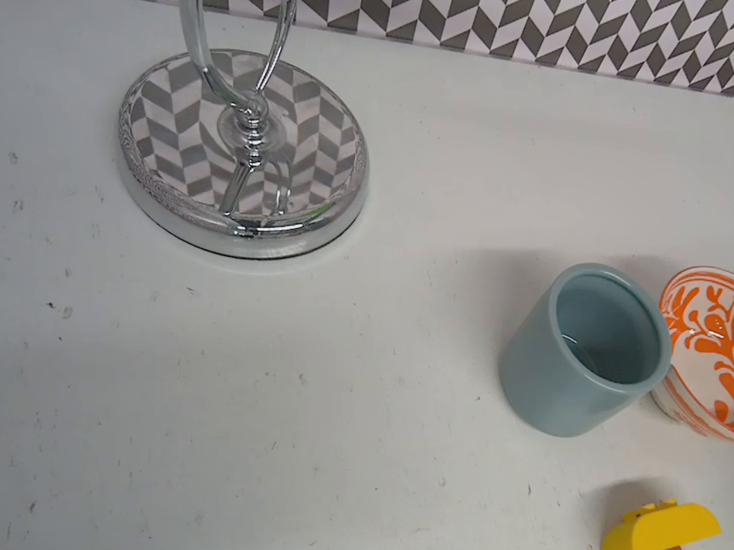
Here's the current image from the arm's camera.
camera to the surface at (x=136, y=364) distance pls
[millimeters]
Approx. 283 mm.
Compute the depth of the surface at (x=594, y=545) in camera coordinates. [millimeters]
Approx. 268 mm.
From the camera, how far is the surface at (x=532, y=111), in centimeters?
Approx. 46 cm.
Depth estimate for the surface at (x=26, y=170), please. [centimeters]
Approx. 33 cm.
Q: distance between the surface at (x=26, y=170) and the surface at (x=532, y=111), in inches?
Approx. 15 in.
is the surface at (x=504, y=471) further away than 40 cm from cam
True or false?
False.
